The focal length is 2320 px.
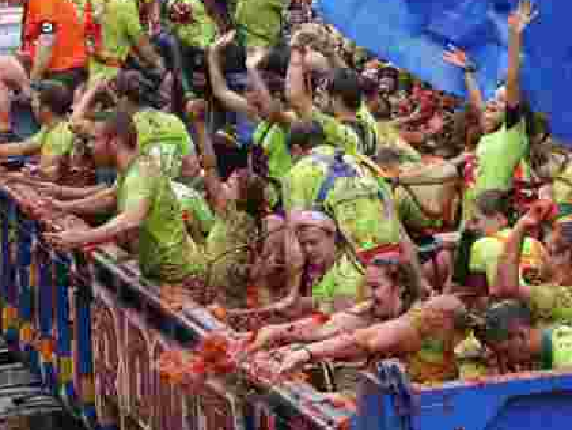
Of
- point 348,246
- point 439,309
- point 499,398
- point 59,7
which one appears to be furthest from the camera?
point 59,7

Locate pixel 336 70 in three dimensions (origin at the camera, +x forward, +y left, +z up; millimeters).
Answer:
(12694, -275, 790)

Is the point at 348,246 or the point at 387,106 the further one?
the point at 387,106

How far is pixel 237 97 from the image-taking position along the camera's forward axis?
1383 centimetres

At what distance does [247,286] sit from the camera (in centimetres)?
1067

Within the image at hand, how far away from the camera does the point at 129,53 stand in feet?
49.7

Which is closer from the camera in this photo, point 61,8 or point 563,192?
point 563,192

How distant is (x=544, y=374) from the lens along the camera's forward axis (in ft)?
21.4

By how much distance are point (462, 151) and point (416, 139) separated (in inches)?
36.4

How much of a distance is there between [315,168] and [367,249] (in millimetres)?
527

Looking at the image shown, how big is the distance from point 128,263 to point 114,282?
149 mm

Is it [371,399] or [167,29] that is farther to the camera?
[167,29]

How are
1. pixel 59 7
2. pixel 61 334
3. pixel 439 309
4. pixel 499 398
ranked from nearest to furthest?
pixel 499 398 < pixel 439 309 < pixel 61 334 < pixel 59 7

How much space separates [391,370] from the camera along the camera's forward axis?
645 centimetres

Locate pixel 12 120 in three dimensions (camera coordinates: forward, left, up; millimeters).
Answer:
(15156, 1782, 616)

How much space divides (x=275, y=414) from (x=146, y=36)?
25.4 ft

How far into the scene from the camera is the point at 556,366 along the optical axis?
7.31 m

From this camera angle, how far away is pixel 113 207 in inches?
457

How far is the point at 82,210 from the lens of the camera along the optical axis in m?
11.7

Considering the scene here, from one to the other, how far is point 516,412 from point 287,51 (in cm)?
786

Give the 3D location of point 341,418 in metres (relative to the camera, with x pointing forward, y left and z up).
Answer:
(7.15, -0.17, -0.63)

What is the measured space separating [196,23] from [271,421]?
7.60m

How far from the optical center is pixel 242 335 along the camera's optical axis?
8601 millimetres
